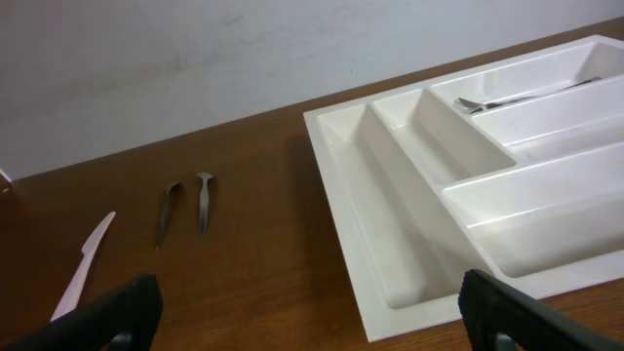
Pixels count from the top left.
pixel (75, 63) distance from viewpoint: 53.0 centimetres
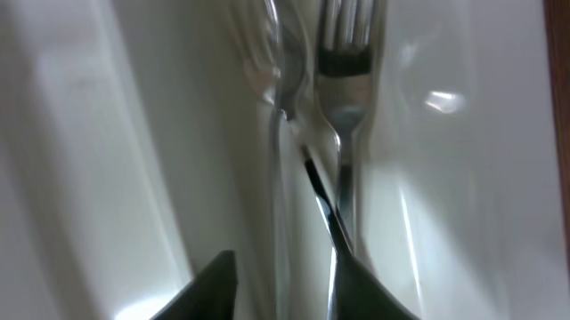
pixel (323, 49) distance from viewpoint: 12.1 centimetres
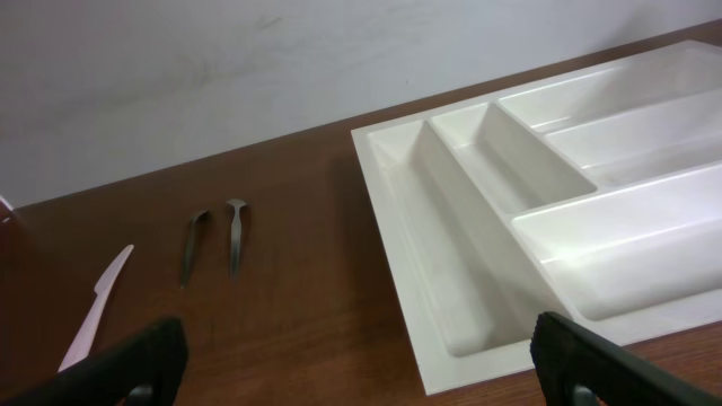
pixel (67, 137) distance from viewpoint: 57.2 centimetres
